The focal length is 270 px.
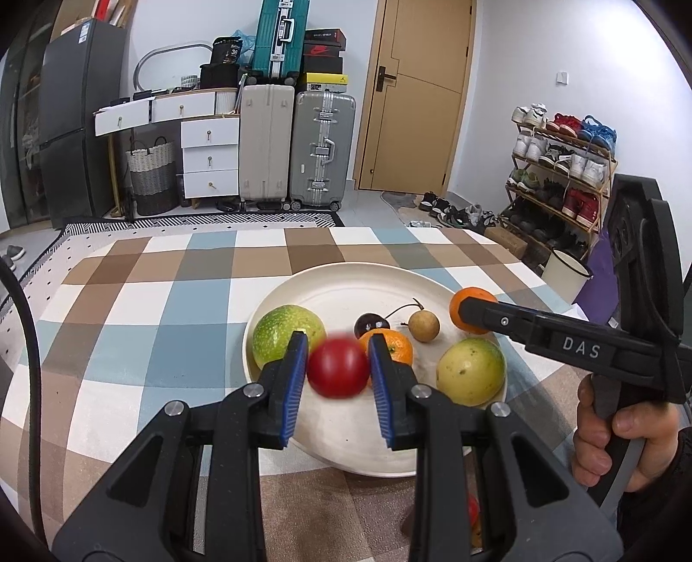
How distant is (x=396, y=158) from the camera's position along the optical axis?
6.831 feet

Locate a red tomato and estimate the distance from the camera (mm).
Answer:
[338,367], 101 mm

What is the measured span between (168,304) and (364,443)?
0.207 meters

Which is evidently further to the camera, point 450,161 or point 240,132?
point 450,161

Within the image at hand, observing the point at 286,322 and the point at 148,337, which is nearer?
the point at 286,322

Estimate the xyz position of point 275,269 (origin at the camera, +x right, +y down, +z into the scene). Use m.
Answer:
(-0.068, 0.000, 0.285)

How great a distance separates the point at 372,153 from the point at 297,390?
219.3cm

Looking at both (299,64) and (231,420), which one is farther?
(299,64)

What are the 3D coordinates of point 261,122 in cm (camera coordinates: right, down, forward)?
(-42.5, -82.3, 127.5)

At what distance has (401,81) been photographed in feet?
5.517

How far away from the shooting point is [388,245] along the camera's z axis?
36.6 cm

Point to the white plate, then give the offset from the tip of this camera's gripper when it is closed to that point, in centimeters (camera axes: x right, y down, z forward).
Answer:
[328,285], offset (-0.9, -2.1, 11.9)

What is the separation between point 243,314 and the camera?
223mm

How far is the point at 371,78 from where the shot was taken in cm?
164.2

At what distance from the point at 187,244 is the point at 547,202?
1.644 meters

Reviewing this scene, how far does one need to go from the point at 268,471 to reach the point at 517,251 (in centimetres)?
152.8

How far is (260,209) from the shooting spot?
156.3 cm

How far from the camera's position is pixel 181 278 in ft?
0.817

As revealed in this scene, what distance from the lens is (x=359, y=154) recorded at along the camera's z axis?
6.585 ft
